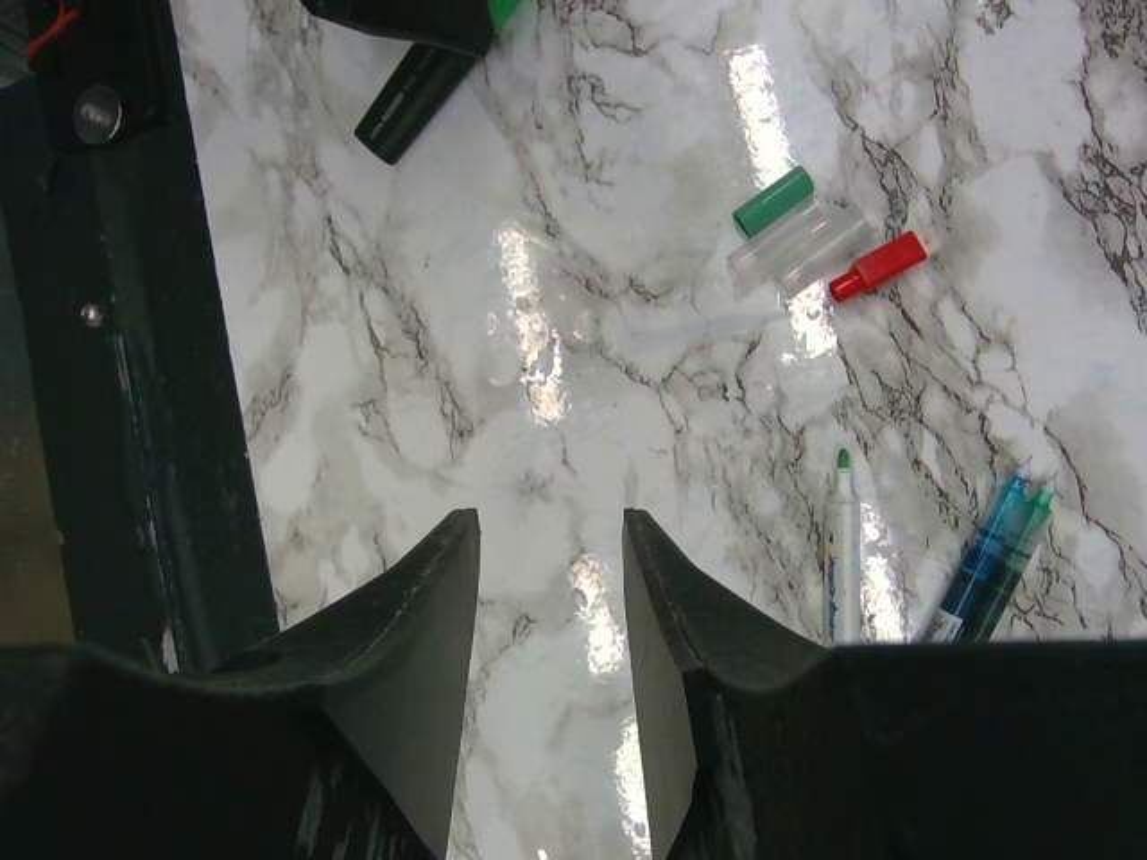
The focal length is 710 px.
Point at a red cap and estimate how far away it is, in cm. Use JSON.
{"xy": [893, 258], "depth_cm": 25.4}
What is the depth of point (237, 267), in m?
0.34
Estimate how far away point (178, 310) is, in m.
0.35
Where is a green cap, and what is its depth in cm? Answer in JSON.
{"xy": [791, 189], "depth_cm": 26.6}
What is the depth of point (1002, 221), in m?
0.26
